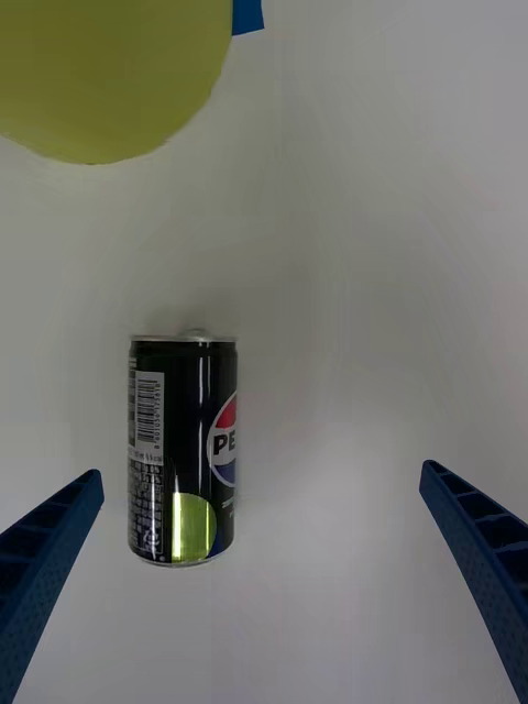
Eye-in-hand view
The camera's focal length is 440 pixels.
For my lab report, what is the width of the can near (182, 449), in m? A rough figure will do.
It measures about 0.05 m.

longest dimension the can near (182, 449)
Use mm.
Maybe 102 mm.

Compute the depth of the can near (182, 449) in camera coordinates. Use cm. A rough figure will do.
I'd estimate 19 cm.

